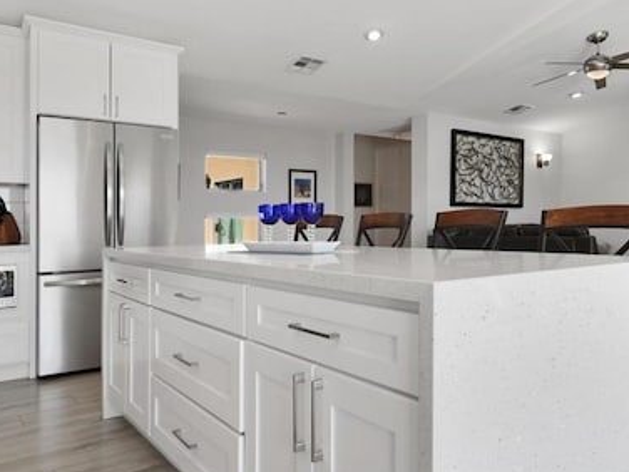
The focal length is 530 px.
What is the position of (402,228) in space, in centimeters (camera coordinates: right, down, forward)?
(49, -4, 291)

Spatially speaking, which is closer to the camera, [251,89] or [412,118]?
[251,89]

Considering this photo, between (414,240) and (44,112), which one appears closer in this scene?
(44,112)

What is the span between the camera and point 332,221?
11.0ft

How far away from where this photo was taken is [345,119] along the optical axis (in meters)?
6.89

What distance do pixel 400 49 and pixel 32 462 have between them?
4176 mm

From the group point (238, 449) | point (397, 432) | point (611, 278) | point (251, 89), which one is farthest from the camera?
point (251, 89)

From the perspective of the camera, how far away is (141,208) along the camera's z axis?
387cm

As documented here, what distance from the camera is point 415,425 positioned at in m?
0.87

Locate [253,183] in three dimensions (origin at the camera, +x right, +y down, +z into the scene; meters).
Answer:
(-0.84, -0.75, 7.59)

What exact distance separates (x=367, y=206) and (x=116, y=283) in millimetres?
6418

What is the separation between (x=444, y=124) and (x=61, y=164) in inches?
186

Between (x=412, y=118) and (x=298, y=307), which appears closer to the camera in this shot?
(x=298, y=307)

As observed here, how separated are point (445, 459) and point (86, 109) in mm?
3561

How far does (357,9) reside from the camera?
13.5ft

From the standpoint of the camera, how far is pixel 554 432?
0.99m

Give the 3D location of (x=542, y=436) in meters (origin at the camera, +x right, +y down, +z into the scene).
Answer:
(0.44, 0.38, 0.97)

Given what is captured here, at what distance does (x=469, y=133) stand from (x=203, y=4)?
438 cm

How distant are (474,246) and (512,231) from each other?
10.8ft

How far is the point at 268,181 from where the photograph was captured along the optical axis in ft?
24.9

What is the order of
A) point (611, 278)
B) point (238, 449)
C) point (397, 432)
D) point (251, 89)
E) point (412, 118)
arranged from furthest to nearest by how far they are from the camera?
point (412, 118) → point (251, 89) → point (238, 449) → point (611, 278) → point (397, 432)

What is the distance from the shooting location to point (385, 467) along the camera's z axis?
0.95m

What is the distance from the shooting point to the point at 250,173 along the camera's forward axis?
299 inches
